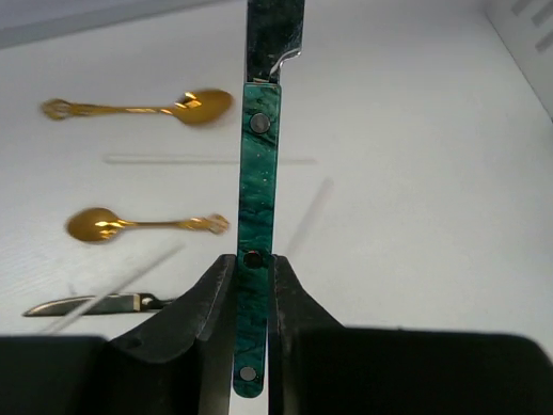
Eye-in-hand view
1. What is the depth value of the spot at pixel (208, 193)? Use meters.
0.453 meters
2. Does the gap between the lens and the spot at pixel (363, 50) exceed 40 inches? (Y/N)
N
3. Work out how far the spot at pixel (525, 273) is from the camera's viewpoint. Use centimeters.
50.7 centimeters
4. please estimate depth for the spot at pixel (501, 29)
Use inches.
23.8 inches
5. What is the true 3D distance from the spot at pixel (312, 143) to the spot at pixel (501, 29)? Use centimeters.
34.8 centimeters
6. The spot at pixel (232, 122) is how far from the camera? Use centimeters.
48.4 centimeters
